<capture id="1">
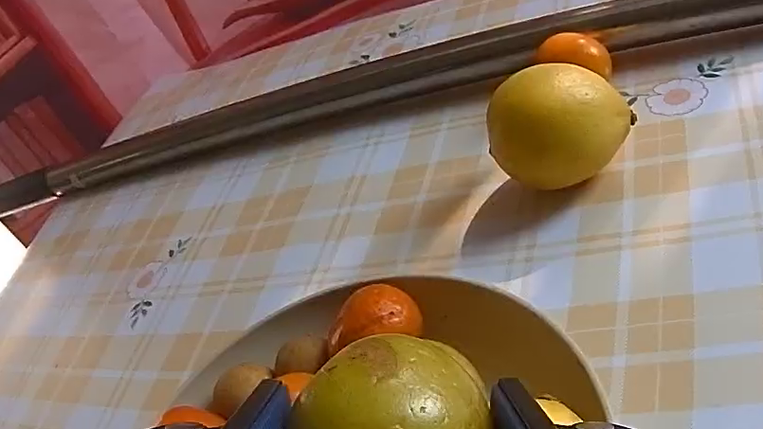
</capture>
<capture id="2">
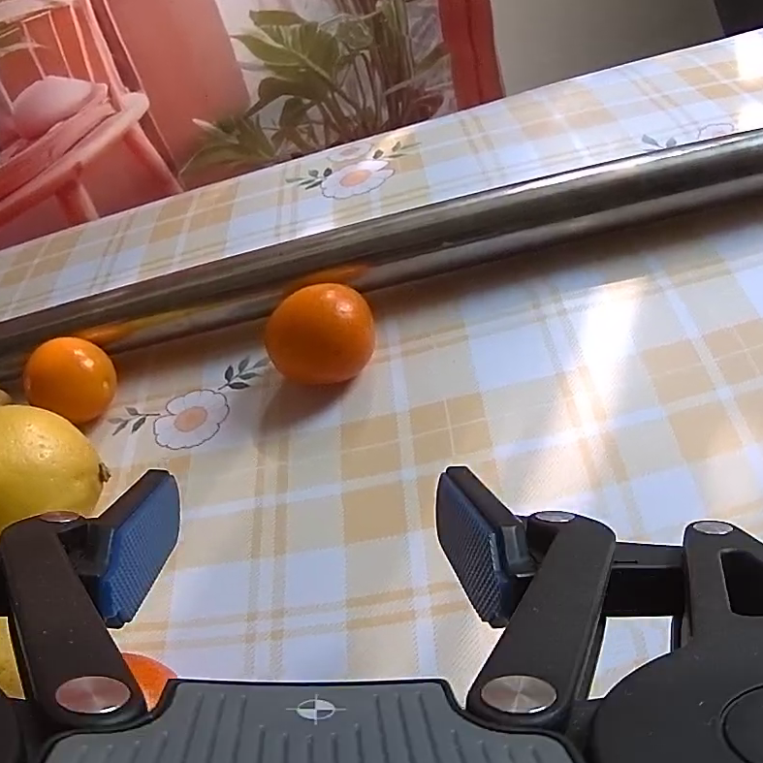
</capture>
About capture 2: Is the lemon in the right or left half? left
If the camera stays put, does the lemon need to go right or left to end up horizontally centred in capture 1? left
